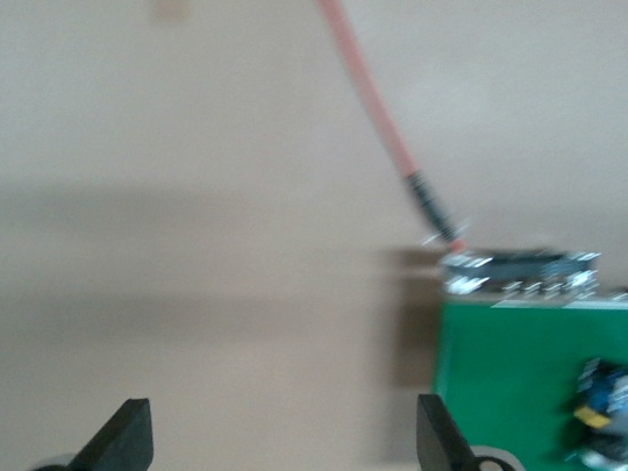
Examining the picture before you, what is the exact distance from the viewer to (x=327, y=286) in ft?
1.124

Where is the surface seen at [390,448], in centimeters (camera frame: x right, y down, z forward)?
(6.4, 18.0, 37.9)

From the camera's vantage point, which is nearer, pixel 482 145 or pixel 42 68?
pixel 42 68

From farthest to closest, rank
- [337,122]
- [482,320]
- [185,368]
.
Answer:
[185,368] → [337,122] → [482,320]

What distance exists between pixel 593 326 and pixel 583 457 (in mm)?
95

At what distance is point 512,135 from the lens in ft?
1.091

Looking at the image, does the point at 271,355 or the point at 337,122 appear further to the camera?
the point at 271,355

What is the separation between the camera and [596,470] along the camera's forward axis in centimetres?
31.3

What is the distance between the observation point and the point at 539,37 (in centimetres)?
32.0

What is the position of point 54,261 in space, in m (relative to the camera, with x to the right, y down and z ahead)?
(-0.184, 0.018, 0.318)

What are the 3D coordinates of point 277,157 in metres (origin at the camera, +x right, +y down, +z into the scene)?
(-0.026, -0.055, 0.319)

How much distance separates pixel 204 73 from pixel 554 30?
0.819ft

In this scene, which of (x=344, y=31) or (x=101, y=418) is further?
(x=101, y=418)

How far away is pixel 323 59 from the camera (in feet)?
1.010

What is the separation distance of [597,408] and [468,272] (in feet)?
0.430

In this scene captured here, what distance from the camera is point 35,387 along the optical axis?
1.099 ft

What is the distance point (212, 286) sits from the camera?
0.334 m

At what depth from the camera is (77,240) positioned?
1.037 ft

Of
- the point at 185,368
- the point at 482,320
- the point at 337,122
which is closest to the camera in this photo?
the point at 482,320

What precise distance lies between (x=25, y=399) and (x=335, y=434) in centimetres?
24.1

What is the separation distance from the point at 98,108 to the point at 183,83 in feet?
0.194

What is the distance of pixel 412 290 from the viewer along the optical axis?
35.1 centimetres

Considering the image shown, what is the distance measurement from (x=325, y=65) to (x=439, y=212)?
134 millimetres
